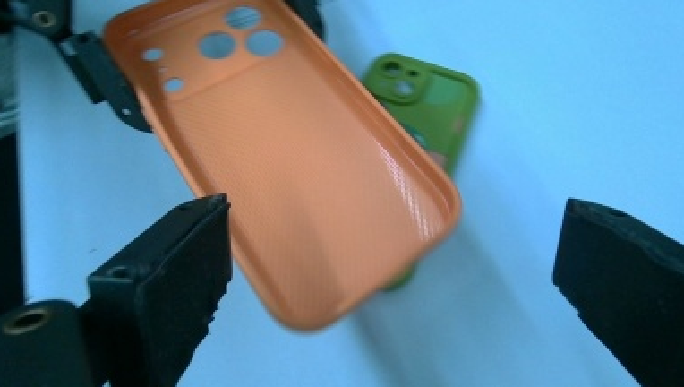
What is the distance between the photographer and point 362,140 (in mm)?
160

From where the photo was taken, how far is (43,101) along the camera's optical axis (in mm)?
274

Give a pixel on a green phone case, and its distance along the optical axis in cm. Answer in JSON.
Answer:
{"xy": [427, 104], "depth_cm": 24.4}

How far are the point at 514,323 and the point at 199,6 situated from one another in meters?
0.218

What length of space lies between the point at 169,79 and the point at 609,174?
0.248 metres

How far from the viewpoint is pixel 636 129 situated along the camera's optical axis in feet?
0.799

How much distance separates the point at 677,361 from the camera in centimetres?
5.9

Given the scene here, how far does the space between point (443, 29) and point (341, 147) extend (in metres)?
0.186

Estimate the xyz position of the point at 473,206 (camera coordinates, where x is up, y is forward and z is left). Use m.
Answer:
(-0.008, 0.223, -0.076)

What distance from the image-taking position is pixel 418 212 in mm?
146

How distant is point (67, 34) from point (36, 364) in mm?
141

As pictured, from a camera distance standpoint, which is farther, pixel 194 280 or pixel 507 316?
pixel 507 316

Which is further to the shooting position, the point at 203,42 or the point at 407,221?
the point at 203,42

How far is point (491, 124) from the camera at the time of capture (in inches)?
9.82

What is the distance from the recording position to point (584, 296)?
0.079 m

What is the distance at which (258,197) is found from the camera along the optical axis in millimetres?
150

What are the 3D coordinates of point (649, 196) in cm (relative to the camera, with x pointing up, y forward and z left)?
(-0.2, 22.2, -18.1)

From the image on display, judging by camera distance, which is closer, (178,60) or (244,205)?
(244,205)
